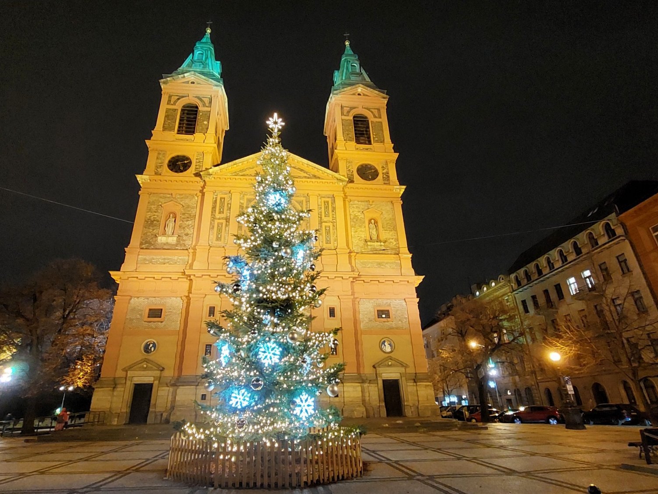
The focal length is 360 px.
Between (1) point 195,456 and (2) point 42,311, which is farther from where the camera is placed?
(2) point 42,311

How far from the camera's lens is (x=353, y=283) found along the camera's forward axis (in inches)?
955

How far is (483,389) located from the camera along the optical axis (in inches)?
1051

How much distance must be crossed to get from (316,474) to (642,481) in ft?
19.3

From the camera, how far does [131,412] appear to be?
19.6 meters

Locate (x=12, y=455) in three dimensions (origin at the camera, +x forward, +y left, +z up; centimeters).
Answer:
(1105, 1037, -678)

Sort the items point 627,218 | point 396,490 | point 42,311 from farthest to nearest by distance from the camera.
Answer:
point 627,218
point 42,311
point 396,490

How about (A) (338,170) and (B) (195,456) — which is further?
(A) (338,170)

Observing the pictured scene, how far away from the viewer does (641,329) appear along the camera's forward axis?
81.0 ft

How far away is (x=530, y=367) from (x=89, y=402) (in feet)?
147

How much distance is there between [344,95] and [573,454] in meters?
30.5

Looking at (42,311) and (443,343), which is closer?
(42,311)

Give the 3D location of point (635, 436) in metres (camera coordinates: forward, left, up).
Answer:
(13.92, -11.09, -6.89)

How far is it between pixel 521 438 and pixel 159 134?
29.5 meters

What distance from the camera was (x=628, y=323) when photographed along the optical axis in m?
21.7

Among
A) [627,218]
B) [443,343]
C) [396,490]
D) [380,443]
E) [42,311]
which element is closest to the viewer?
[396,490]

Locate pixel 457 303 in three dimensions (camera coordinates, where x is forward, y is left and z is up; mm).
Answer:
(32230, -11067, -4907)

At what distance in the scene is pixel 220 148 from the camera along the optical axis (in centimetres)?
3343

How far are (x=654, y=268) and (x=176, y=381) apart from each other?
30.4 meters

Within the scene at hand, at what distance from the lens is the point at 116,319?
20860 millimetres

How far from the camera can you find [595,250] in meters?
28.4

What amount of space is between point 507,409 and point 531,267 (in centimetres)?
1362

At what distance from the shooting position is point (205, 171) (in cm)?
2573
